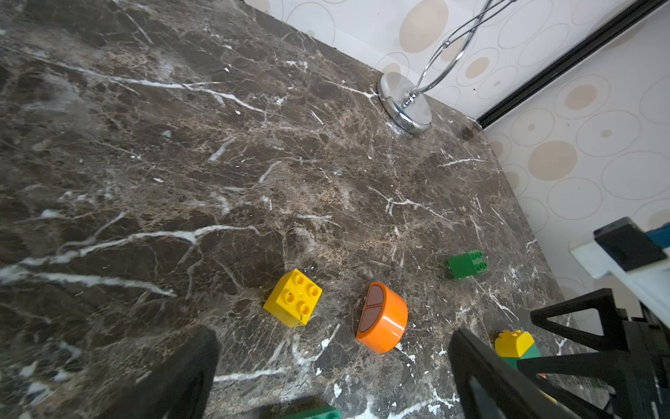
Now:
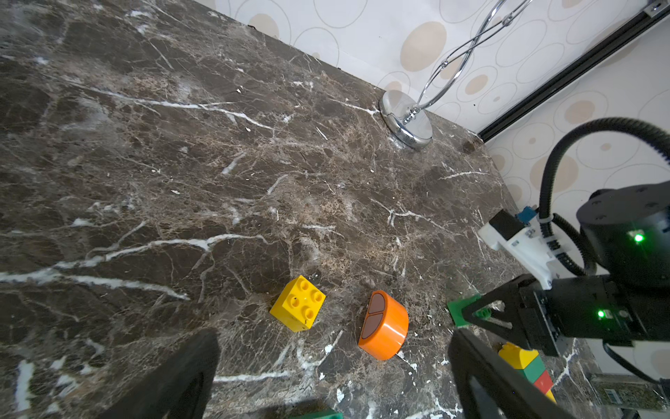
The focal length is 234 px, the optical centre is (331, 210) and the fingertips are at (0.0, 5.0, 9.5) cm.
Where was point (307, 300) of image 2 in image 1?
[302, 295]
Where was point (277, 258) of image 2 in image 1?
[271, 251]
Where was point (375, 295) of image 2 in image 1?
[373, 286]
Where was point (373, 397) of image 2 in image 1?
[371, 390]
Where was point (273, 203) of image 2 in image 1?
[266, 191]
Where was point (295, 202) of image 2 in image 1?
[289, 191]
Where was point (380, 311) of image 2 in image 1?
[379, 303]
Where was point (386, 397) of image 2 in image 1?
[384, 390]
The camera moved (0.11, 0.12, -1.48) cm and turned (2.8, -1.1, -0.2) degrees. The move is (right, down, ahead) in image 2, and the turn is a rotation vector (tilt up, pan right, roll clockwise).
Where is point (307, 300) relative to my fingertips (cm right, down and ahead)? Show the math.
In image 1: (302, 295)
Lens distortion: small
With the camera's turn undone = (302, 295) rotated by (-2.8, 1.1, 0.2) degrees = (306, 308)
Disparity in y = 308 - 300 = 8 px, too small to triangulate
Depth by eye: about 21.0 cm
Right of the camera: about -2.2 cm
Down from the camera: about 7.6 cm
From the fingertips = (right, down, depth) - fingertips = (-2.2, 7.6, 21.0) - (0.0, 5.0, 9.5) = (-2.2, 2.6, 11.5) cm
Between the fingers? no
